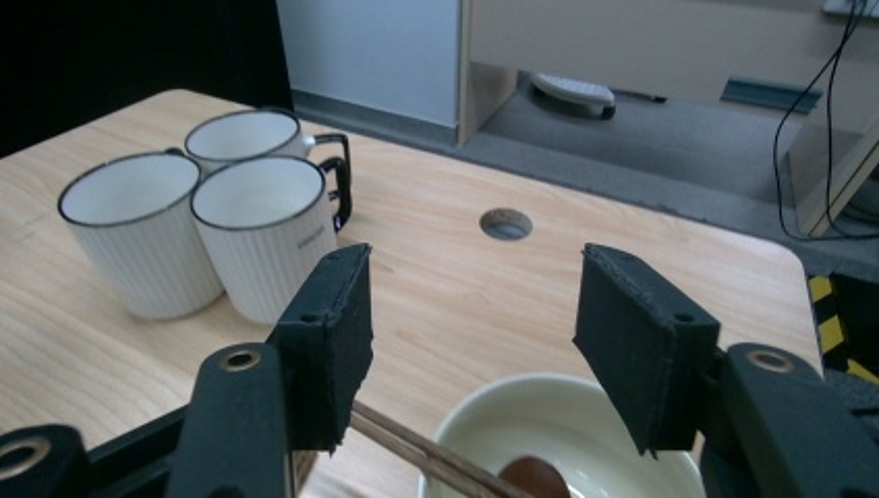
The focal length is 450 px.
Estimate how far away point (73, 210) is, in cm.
29.2
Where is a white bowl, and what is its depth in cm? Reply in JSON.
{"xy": [544, 416], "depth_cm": 23.3}
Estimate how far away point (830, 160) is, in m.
1.263
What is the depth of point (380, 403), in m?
0.287
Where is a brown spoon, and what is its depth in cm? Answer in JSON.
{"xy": [529, 472], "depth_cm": 23.3}
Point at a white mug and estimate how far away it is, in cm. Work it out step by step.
Position in the image: (123, 204)
Endpoints: (122, 157), (154, 318)
Apparent size = √((154 - 122)² + (318 - 157)²) = 164 px
Physical size ≈ 12.0 cm
Depth = focal length × physical size / apparent size = 450 × 12.0 / 164 = 32.9 cm
